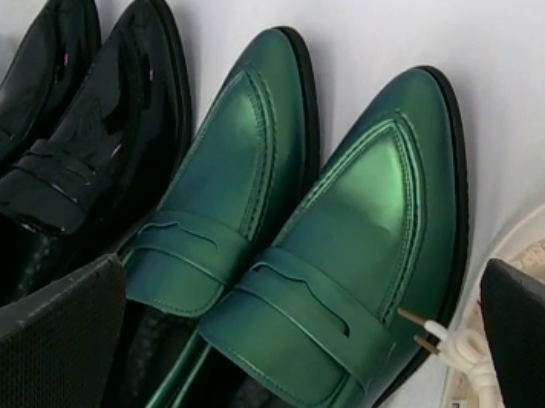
**Question:** What's the range from the camera to the spot at <515, 362>?
(a) 11.8 centimeters
(b) 37.8 centimeters
(c) 21.1 centimeters
(d) 6.6 centimeters
**Answer:** a

**Question:** closer one? the spot at <449, 40> / the spot at <498, 240>
(a) the spot at <498, 240>
(b) the spot at <449, 40>
**Answer:** a

**Question:** From this vantage point, how far off is the spot at <69, 93>?
(a) 83.1 centimeters
(b) 48.3 centimeters
**Answer:** b

**Question:** At what distance from the camera does the spot at <198, 107> appear?
(a) 75.8 centimeters
(b) 45.6 centimeters
(c) 27.4 centimeters
**Answer:** b

